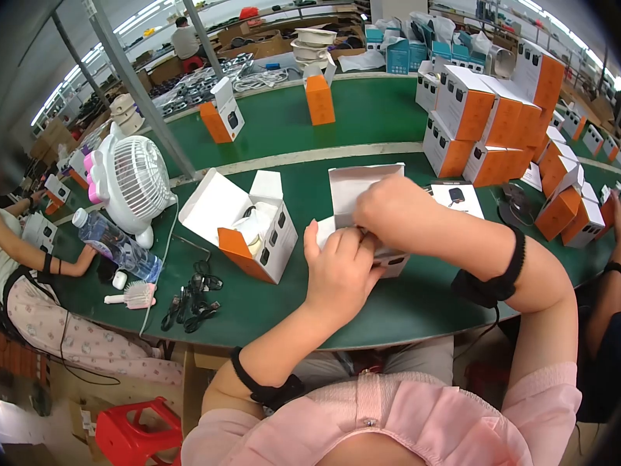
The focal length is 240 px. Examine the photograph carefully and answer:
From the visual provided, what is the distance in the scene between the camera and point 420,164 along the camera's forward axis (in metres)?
0.660

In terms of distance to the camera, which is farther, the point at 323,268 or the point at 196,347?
the point at 196,347

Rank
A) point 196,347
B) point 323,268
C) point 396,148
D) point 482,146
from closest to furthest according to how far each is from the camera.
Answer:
1. point 323,268
2. point 482,146
3. point 396,148
4. point 196,347

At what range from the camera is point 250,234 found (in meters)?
0.321

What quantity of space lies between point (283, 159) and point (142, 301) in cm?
45.7

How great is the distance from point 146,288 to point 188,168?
307 mm

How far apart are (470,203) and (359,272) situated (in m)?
0.324

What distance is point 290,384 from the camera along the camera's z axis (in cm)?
30.7

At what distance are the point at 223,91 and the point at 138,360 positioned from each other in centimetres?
92.3

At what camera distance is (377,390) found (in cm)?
23.0

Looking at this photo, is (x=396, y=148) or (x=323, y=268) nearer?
(x=323, y=268)

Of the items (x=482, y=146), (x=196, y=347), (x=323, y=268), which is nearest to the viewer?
(x=323, y=268)

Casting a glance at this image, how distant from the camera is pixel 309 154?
1.775ft

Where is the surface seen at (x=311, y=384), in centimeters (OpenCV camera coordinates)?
(0.7, 33.9, 45.7)

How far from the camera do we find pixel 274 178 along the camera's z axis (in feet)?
1.123

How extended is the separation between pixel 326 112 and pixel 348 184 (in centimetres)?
37.9

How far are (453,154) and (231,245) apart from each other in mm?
434

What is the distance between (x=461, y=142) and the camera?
36.4 centimetres

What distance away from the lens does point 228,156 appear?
0.685m

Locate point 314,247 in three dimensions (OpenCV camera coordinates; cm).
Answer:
(0.5, 1.8, 28.8)

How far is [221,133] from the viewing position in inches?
23.71

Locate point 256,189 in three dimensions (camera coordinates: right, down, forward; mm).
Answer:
(-82, -66, 352)
